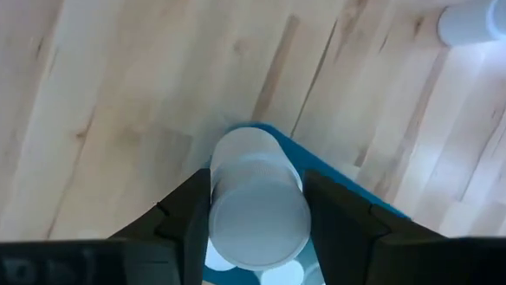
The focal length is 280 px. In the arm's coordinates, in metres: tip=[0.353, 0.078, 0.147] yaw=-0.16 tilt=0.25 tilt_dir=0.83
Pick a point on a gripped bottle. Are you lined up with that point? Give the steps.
Gripped bottle: at (257, 197)
Going straight down, the gripper lands at: (262, 183)
Error right in the image ≈ -0.006 m
Error up in the image ≈ 0.001 m
Image right, in the arm's axes = (cos(yaw), sin(yaw)) = (cos(-0.16), sin(-0.16)) = (0.987, -0.159)
Image up, in the arm's axes = (-sin(yaw), cos(yaw)) = (0.159, 0.987)
Move = error right * image right + error up * image up = -0.006 * (0.987, -0.159) + 0.001 * (0.159, 0.987) = (-0.006, 0.002) m
New position = tip + move = (0.353, 0.078) + (-0.006, 0.002) = (0.347, 0.080) m
Length of the move = sqrt((-0.006)^2 + 0.002^2) = 0.006 m
Lined up (within 0.02 m)? 0.006 < 0.02, so yes
